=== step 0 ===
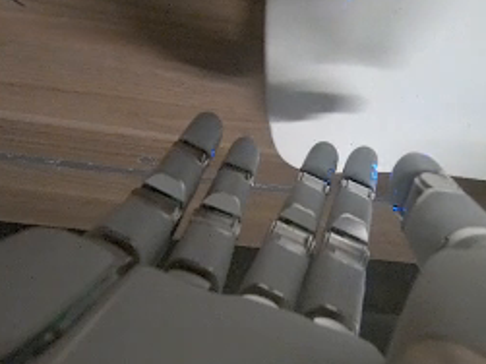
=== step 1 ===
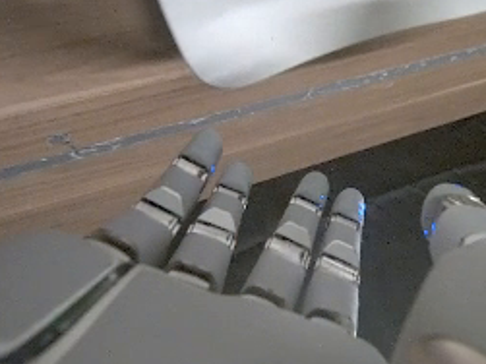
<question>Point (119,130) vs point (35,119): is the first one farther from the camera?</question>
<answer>Yes</answer>
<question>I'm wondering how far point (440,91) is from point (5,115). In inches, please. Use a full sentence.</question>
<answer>The distance of point (5,115) from point (440,91) is about 17.1 in.</answer>
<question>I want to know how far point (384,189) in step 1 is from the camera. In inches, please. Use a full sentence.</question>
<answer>The distance from the camera to point (384,189) in step 1 is 25.0 in.</answer>
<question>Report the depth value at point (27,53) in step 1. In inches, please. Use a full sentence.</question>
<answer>The distance between the lens and point (27,53) in step 1 is 8.0 in.</answer>
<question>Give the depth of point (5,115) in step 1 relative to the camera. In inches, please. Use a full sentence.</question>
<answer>The photo places point (5,115) in step 1 at a depth of 9.6 in.</answer>
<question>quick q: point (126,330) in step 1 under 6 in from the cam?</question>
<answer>Yes</answer>
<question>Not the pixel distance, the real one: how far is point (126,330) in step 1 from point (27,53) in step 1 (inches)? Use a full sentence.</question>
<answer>The actual distance between point (126,330) in step 1 and point (27,53) in step 1 is close to 6.8 in.</answer>
